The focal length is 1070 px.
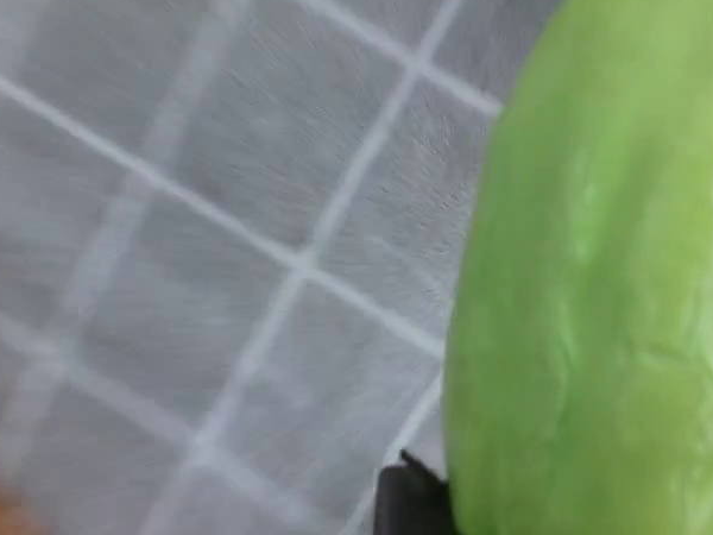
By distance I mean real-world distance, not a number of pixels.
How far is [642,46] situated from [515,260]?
0.064 ft

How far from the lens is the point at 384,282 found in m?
0.222

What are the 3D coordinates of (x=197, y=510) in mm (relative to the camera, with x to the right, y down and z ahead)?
(-34, 52, 228)

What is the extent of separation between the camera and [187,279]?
224mm

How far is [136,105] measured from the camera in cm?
21.9

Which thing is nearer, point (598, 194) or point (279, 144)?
point (598, 194)

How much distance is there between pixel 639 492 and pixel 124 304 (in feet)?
0.526

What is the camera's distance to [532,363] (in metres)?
0.088

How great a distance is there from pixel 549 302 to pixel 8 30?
0.541 feet

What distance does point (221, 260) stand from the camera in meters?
0.223

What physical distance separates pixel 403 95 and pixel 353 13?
1.9cm

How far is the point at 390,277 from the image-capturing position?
0.727 ft

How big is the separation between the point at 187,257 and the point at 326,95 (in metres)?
0.044

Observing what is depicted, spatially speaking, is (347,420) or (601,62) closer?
(601,62)

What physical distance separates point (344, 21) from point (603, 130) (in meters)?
0.135

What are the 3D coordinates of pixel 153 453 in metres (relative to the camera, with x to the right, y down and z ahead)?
(-0.044, 0.040, 0.228)

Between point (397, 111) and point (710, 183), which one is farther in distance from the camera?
point (397, 111)

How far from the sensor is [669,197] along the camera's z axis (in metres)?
0.083

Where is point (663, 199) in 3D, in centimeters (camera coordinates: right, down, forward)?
(2.3, -0.5, 8.3)

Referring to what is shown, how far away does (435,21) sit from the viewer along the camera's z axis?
0.214m

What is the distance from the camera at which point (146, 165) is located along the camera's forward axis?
221mm
